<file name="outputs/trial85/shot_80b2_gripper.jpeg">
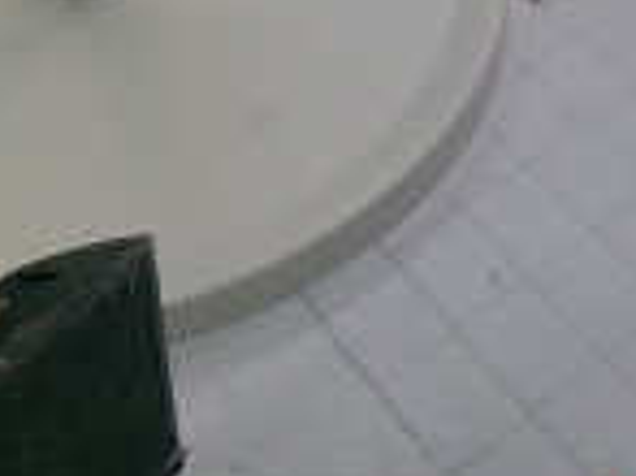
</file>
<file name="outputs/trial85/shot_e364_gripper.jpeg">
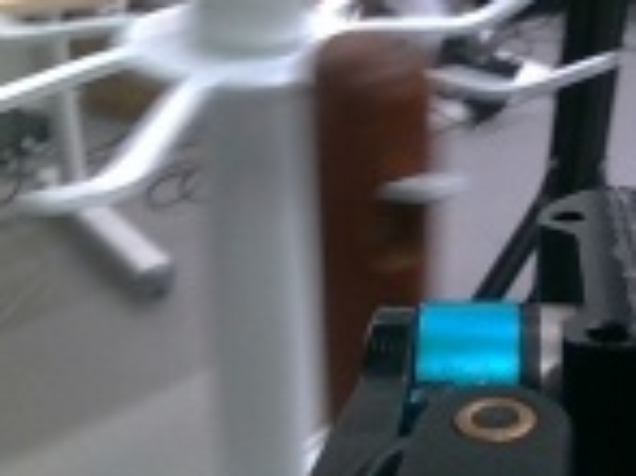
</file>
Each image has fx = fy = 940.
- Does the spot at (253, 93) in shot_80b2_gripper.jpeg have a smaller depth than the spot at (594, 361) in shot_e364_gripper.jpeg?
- no
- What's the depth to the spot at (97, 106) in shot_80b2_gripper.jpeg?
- 22 cm
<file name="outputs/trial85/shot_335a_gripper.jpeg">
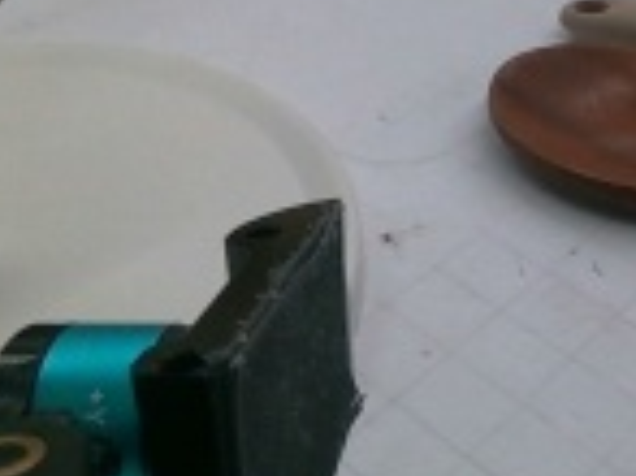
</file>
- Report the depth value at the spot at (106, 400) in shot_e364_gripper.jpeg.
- 167 cm
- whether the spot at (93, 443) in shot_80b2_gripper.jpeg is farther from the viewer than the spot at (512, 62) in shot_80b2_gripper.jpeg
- no
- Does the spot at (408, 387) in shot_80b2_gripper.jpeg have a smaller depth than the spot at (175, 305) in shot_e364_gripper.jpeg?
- yes
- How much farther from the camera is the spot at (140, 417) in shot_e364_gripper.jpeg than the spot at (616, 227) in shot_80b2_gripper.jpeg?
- 144 cm
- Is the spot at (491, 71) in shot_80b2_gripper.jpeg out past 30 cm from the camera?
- no
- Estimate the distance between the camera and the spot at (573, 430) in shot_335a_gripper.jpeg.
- 21 cm
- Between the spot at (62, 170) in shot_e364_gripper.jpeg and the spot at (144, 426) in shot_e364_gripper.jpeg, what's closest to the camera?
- the spot at (144, 426) in shot_e364_gripper.jpeg
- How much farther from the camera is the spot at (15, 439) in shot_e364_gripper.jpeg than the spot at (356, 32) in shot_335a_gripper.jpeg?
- 125 cm
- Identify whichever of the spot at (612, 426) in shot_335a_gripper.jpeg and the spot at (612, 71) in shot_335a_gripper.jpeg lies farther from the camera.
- the spot at (612, 71) in shot_335a_gripper.jpeg
